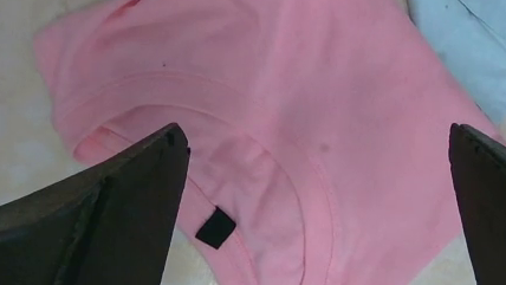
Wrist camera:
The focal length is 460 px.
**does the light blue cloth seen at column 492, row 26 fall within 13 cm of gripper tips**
nope

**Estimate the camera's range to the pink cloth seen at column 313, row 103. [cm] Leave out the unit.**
26.3

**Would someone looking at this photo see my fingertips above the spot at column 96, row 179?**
yep

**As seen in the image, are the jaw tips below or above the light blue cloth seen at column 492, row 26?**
below

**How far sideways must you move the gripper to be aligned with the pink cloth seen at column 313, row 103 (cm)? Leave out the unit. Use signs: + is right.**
-0.3

